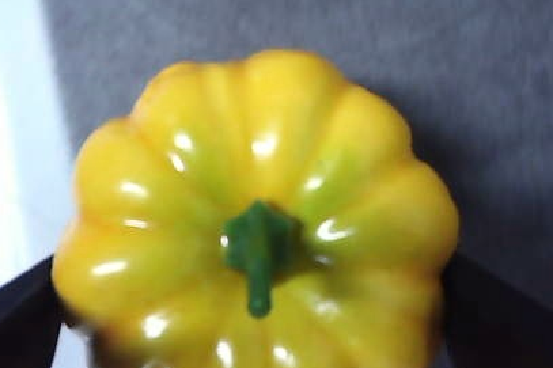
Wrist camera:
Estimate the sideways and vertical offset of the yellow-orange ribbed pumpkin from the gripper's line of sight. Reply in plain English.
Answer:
0.0 cm to the left and 1.7 cm up in the tool frame.
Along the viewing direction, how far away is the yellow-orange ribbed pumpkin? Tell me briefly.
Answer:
Roughly 9.9 cm from the viewpoint.
